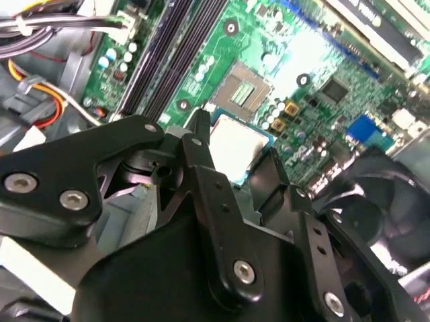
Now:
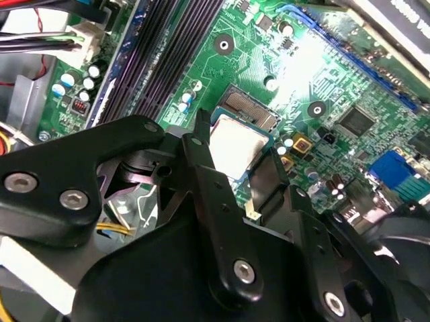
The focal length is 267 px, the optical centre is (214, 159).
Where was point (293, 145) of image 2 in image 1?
[284, 109]
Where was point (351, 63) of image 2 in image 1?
[328, 42]
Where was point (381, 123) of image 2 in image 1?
[354, 91]
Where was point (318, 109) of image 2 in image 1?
[304, 79]
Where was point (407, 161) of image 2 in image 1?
[377, 124]
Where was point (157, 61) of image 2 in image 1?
[180, 40]
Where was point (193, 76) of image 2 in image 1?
[206, 52]
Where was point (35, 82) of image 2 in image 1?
[82, 59]
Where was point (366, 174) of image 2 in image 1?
[344, 135]
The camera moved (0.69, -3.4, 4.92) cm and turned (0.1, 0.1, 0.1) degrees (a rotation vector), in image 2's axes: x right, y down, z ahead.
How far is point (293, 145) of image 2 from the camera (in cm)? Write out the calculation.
In image 1: (284, 109)
Lens distortion: small
Corrected for the turn = (284, 109) rotated by (-0.1, -0.1, -0.1) degrees = (283, 109)
Shift in y = 109 - 145 = -36 px
Pixels from centre = 109 - 159 = -50 px
Depth = (focal length · move down - pixels from centre · move ahead) / shift = (267 · (-3.4) - (-50) · 4.92) / (-36) = (-907.8 - (-246)) / (-36) = -661.8 / (-36) = 18.4 cm
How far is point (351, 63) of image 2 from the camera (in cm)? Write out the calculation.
In image 1: (328, 42)
Lens distortion: small
Corrected for the turn = (328, 42) rotated by (-0.1, -0.1, -0.1) degrees = (327, 42)
Shift in x = 327 - 351 = -24 px
Pixels from centre = 327 - 214 = 113 px
Depth = (focal length · move right - pixels from centre · move ahead) / shift = (267 · 0.69 - 113 · 4.92) / (-24) = (184.23 - 555.96) / (-24) = -371.73 / (-24) = 15.5 cm
